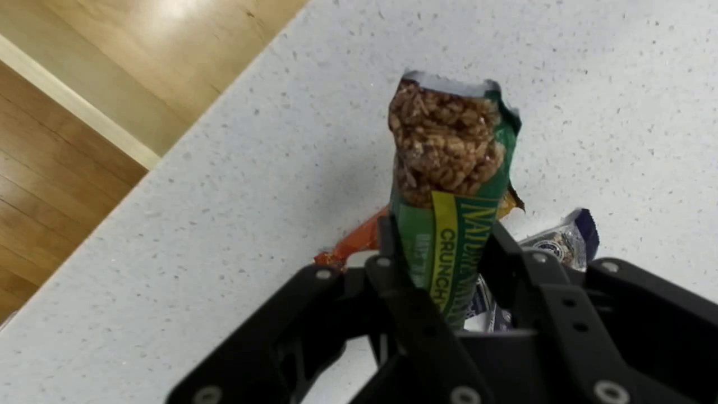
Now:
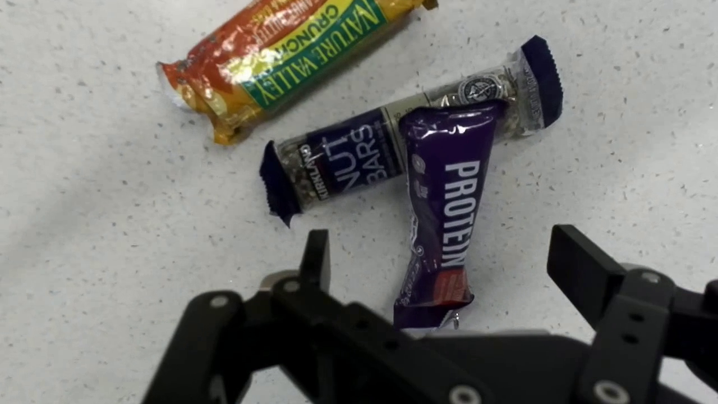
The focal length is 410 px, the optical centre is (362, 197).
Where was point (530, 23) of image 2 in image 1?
[577, 197]
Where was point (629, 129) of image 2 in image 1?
[642, 257]
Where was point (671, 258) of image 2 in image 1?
hidden
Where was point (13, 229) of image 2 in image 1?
[170, 378]
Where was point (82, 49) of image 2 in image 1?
[245, 247]
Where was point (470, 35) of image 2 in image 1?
[535, 209]
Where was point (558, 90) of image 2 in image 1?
[597, 241]
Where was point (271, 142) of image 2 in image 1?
hidden
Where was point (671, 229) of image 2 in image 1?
hidden
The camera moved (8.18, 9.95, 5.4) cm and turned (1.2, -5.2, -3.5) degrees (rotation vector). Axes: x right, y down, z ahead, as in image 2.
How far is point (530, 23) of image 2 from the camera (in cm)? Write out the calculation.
Same point in image 1: (577, 197)
Lens distortion: small
With the camera's turn undone = (577, 197) rotated by (-1.2, 5.2, 3.5) degrees = (626, 221)
Shift in y = 221 - 23 = 198 px
Pixels from centre = 221 - 197 = 24 px
Depth = (focal length · move down - pixels from centre · move ahead) / shift = (410 · 9.95 - 24 · 5.4) / 198 = (4079.5 - 129.6) / 198 = 3949.9 / 198 = 19.9 cm
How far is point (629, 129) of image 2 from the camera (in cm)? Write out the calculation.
Same point in image 1: (642, 257)
Lens distortion: small
With the camera's turn undone = (642, 257) rotated by (-1.2, 5.2, 3.5) degrees = (697, 290)
Shift in y = 290 - 129 = 161 px
Pixels from centre = 290 - 197 = 93 px
Depth = (focal length · move down - pixels from centre · move ahead) / shift = (410 · 9.95 - 93 · 5.4) / 161 = (4079.5 - 502.2) / 161 = 3577.3 / 161 = 22.2 cm
